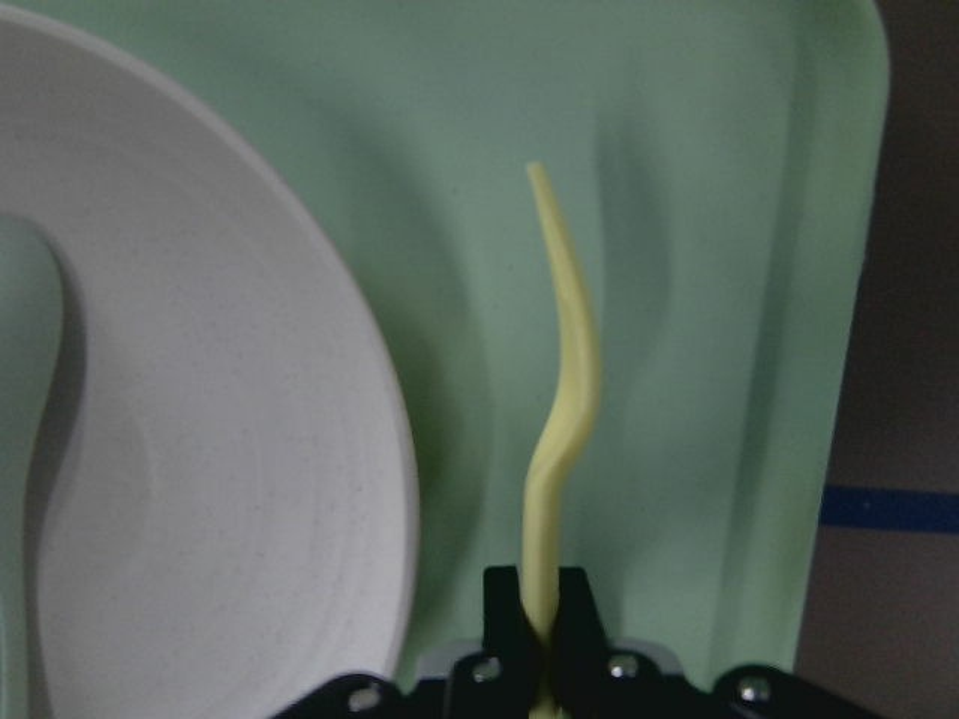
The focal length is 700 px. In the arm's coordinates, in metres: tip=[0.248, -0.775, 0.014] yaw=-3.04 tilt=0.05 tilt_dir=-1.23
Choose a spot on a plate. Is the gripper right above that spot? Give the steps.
Plate: at (221, 535)
Spot straight below the gripper: (534, 612)
Gap right in the picture ≈ -0.073 m
Gap up in the picture ≈ 0.020 m
Picture right, in the arm's axes = (cos(yaw), sin(yaw)) = (cos(-3.04), sin(-3.04)) = (-0.995, -0.101)
Picture up, in the arm's axes = (-sin(yaw), cos(yaw)) = (0.101, -0.995)
Move = gap right × picture right + gap up × picture up = -0.073 × (-0.995, -0.101) + 0.020 × (0.101, -0.995) = (0.075, -0.013) m
Goal = tip + move = (0.248, -0.775) + (0.075, -0.013) = (0.323, -0.788) m
Distance to move = √(0.075² + (-0.013)²) = 0.076 m
Lined up (within 0.02 m)? 0.076 ≥ 0.02, so no
